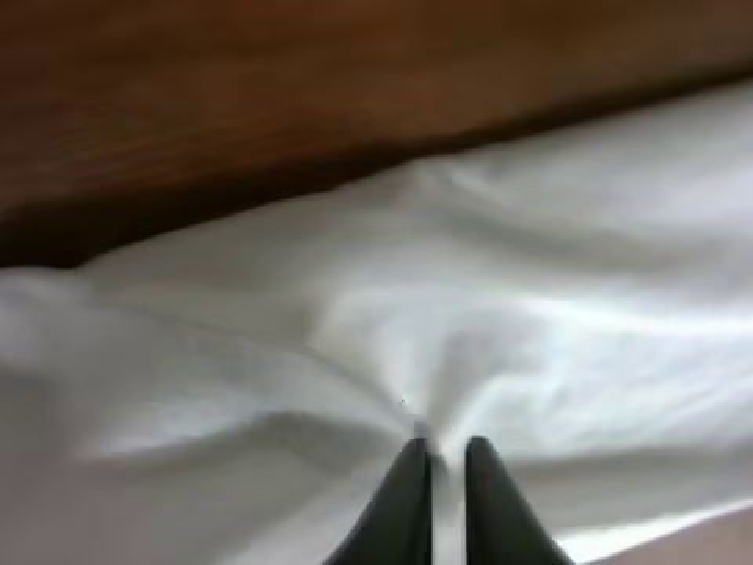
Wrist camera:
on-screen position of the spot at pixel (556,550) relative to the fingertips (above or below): Below.
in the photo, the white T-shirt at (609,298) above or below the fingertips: Above.
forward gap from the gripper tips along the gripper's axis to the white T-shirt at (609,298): 0.055 m.
